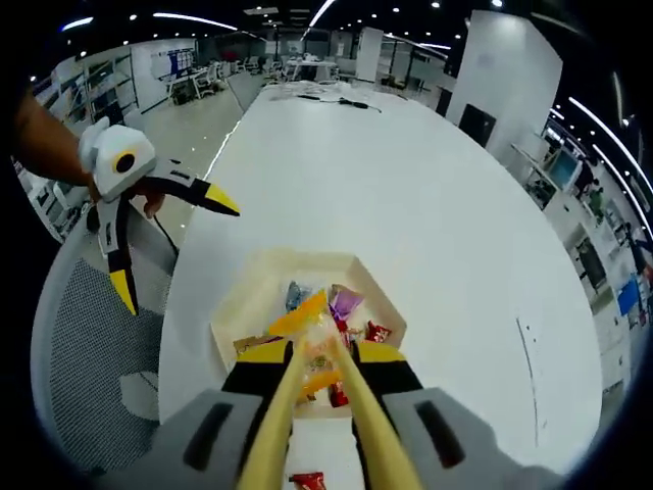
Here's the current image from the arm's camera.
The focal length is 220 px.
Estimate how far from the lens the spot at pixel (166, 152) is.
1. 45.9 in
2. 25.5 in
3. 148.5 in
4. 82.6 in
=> 4
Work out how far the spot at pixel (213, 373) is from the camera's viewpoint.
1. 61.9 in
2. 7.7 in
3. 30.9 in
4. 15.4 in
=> 2
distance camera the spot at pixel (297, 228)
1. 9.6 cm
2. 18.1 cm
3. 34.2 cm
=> 3
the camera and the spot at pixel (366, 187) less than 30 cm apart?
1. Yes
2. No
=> 2
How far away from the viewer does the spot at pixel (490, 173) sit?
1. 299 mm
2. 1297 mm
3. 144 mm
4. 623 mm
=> 4
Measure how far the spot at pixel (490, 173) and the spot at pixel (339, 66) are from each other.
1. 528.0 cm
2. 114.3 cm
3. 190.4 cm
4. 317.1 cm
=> 1
